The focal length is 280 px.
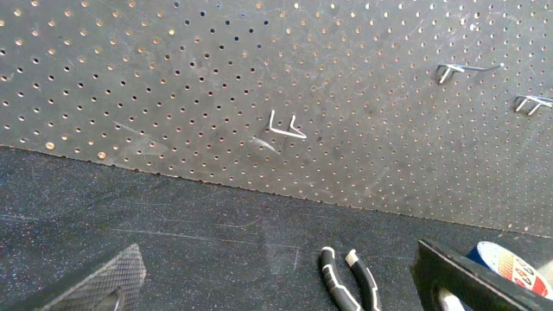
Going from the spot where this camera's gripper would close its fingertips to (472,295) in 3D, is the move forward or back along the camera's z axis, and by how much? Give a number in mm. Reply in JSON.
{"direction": "back", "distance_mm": 32}

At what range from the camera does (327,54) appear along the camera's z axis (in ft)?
1.067

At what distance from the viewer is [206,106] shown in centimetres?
32.5

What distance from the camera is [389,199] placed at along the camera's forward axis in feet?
1.484

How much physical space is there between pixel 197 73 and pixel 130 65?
68 mm

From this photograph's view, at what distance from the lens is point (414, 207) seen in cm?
47.3

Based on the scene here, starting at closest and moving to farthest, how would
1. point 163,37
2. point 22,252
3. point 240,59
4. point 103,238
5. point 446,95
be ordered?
point 22,252, point 103,238, point 163,37, point 240,59, point 446,95

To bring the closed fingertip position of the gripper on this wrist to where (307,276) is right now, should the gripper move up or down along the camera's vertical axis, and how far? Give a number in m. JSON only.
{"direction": "down", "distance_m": 0.091}

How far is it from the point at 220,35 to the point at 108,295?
0.269m

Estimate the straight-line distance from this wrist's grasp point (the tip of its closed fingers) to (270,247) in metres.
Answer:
0.227

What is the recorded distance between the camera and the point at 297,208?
39.0 cm

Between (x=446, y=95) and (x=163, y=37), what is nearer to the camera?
(x=163, y=37)

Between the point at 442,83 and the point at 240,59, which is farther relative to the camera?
the point at 442,83

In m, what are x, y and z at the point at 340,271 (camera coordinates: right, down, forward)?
(0.079, 0.131, 0.318)

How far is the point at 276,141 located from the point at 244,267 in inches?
6.26

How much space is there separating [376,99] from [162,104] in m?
0.264

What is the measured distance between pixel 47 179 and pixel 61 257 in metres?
0.105

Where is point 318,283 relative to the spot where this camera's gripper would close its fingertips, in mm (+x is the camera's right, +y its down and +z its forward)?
(50, 98, 197)

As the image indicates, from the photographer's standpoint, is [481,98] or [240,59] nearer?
[240,59]

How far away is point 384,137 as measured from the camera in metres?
0.394

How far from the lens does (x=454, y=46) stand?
35.1 cm

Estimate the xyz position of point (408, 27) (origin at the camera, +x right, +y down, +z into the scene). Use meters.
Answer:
(0.163, -0.153, 0.329)

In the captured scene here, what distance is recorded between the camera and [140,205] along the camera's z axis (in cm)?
30.1

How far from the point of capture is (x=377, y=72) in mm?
347

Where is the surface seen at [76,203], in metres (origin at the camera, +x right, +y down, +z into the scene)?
(-0.193, 0.047, 0.276)

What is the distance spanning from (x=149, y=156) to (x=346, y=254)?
272 mm

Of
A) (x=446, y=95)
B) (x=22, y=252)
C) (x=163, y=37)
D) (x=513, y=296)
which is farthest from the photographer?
(x=446, y=95)
